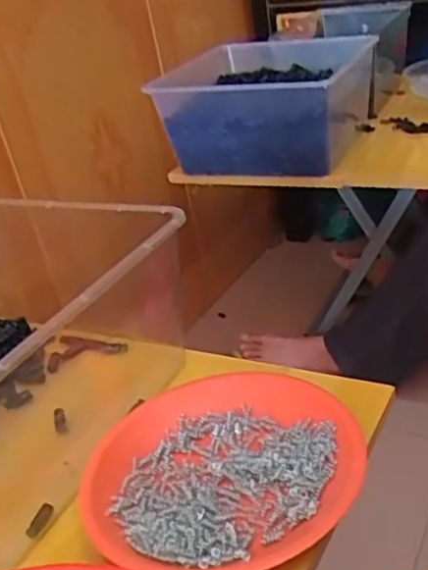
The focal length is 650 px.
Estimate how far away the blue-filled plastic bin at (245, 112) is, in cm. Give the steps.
Edge pixels: (143, 90), (370, 90)
Actual size: about 36.9 cm
Size in pixels = 370 - 143 = 227 px
Distance = focal length * actual size / size in pixels = 650 * 36.9 / 227 = 105.7 cm
